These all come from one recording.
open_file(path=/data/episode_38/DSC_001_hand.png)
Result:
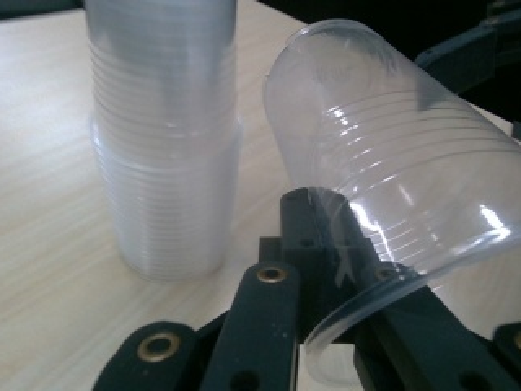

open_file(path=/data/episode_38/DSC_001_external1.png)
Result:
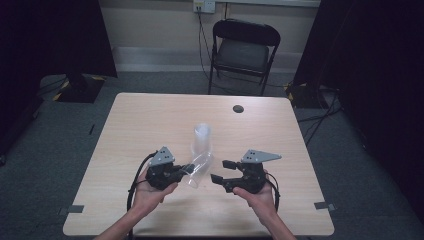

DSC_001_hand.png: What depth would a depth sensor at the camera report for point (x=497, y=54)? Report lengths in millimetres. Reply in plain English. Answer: Depth: 155 millimetres.
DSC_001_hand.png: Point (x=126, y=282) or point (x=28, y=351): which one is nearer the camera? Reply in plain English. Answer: Point (x=28, y=351) is closest.
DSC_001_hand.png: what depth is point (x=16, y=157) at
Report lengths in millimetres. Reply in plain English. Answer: 268 millimetres, roughly.
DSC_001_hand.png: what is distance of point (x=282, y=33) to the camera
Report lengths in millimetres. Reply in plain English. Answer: 505 millimetres from the camera.
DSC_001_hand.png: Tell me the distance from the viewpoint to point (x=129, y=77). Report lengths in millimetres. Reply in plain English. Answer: About 130 millimetres from the camera.
